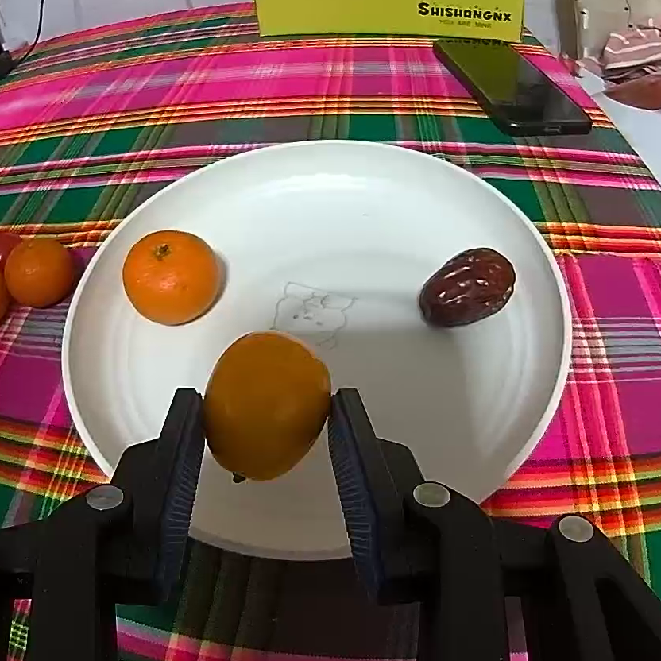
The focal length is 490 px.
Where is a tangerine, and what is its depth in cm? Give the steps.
Position in the image: (172, 277)
Edges: (137, 242), (207, 312)
Span in the image = sqrt((207 - 137)**2 + (312 - 242)**2) = 99 px
Real span ~ 4.1 cm
Depth = focal length * real span / span in the image = 490 * 4.1 / 99 = 20.3 cm
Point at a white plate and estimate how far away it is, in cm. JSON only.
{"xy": [498, 205], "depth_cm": 19.2}
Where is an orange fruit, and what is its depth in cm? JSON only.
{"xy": [267, 404], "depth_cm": 11.1}
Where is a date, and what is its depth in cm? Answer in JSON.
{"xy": [468, 285], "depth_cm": 17.0}
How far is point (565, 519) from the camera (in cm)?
6.6
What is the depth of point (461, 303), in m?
0.170
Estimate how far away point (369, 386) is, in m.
0.171
